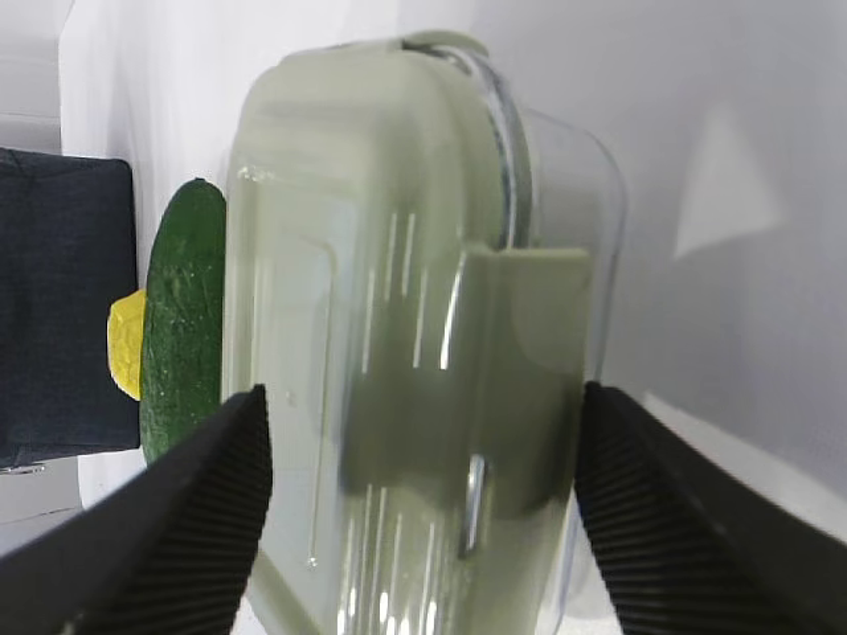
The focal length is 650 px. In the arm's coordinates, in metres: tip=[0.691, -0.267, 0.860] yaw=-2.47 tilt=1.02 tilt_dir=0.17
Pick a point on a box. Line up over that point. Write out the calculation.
Box: pixel (399, 265)
Spot straight below the gripper: (420, 429)
Offset right in the picture ≈ 0.009 m, ignoring height (the point only appears left of the landing spot because of the viewpoint)
Offset up in the picture ≈ 0.030 m
Picture right, in the arm's axes = (cos(yaw), sin(yaw)) = (cos(-2.47), sin(-2.47)) = (-0.783, -0.622)
Picture up, in the arm's axes = (-sin(yaw), cos(yaw)) = (0.622, -0.783)
Move = offset right · picture right + offset up · picture up = 0.009 · (-0.783, -0.622) + 0.030 · (0.622, -0.783) = (0.012, -0.029) m
New position = tip + move = (0.691, -0.267) + (0.012, -0.029) = (0.703, -0.296) m
Distance to move = √(0.012² + (-0.029)²) = 0.031 m
Lined up already (within 0.02 m)? 0.031 ≥ 0.02, so no
